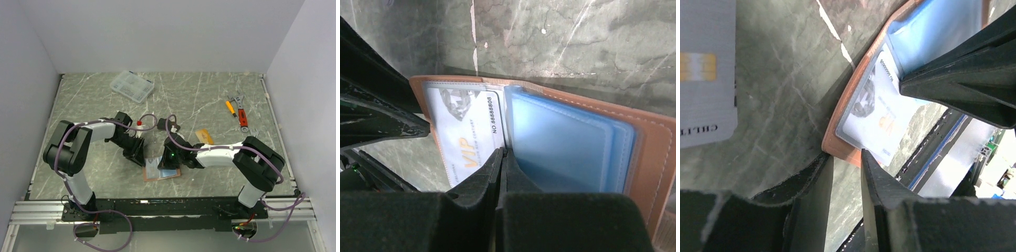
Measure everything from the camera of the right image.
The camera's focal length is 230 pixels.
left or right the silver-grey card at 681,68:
Left.
